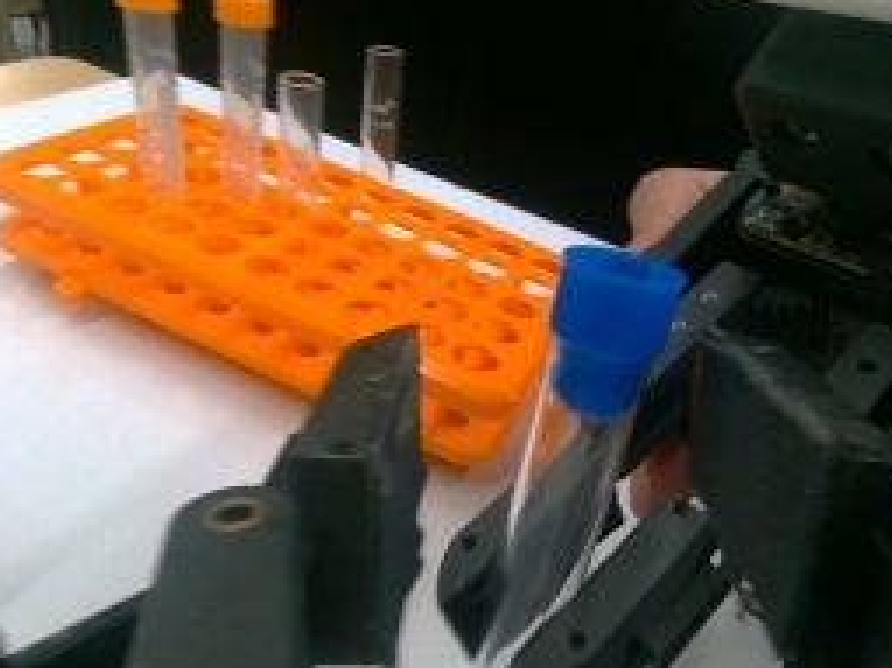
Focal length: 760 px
From the viewpoint of this photo, the orange rack is 29 cm away.
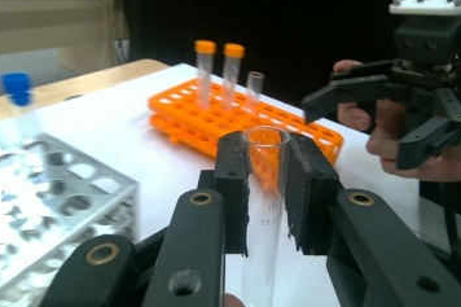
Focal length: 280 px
From the viewpoint of this photo, the blue cap at pixel x=16, y=83 is 19 cm away.
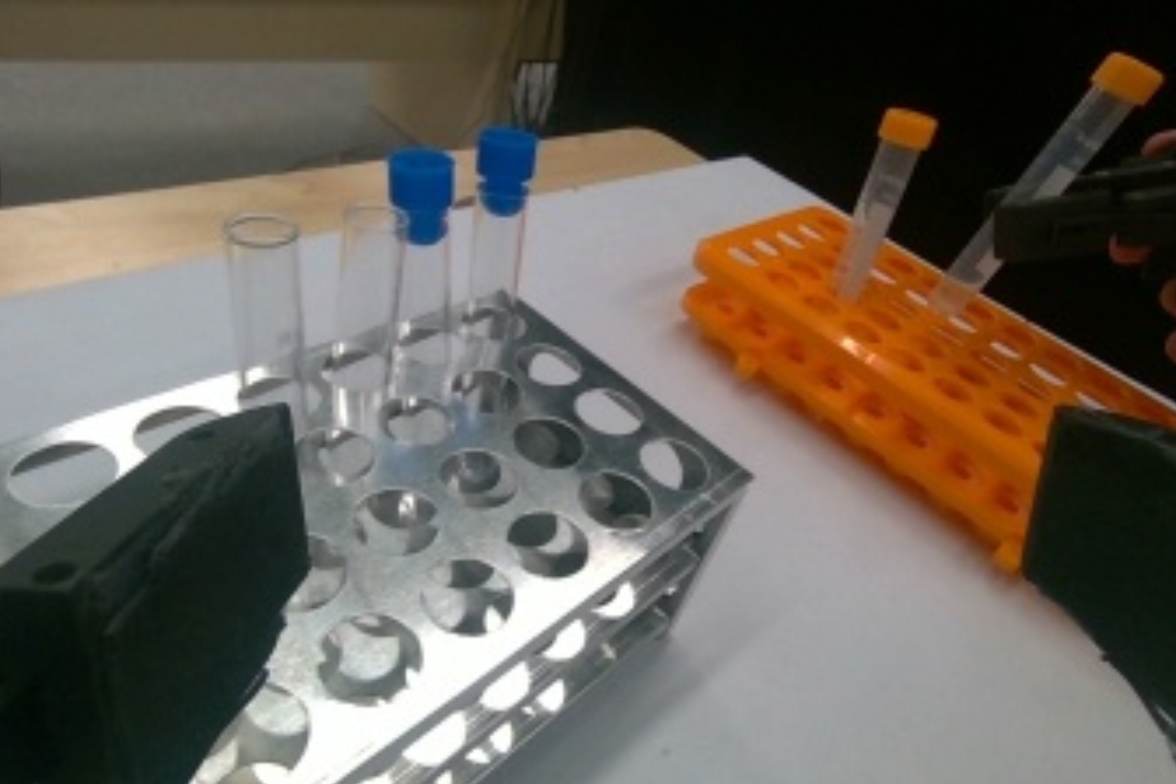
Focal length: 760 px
From the viewpoint of this photo, the orange cap at pixel x=1128, y=78 is 27 cm away.
